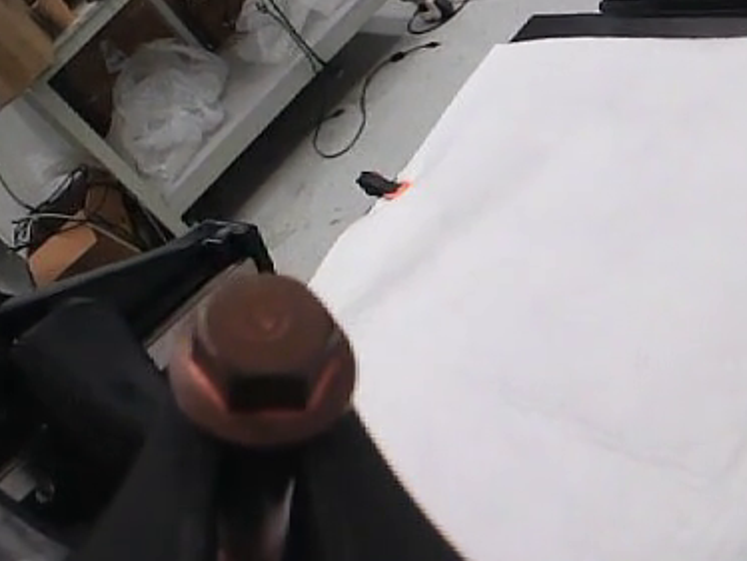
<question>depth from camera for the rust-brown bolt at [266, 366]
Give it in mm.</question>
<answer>99</answer>
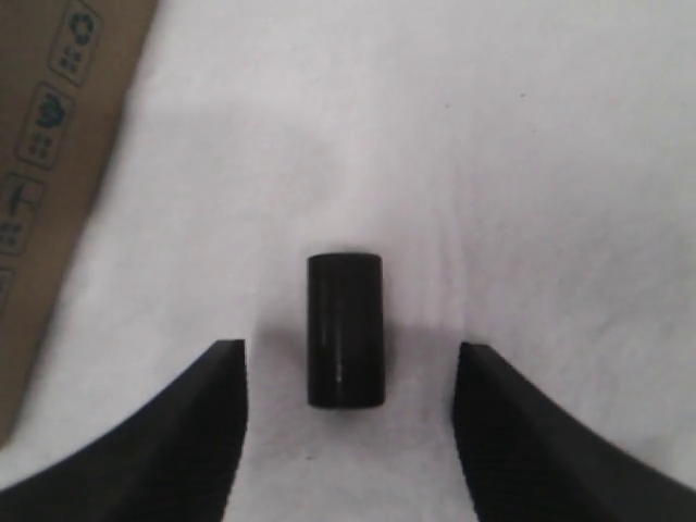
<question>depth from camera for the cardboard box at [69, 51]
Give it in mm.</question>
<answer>124</answer>
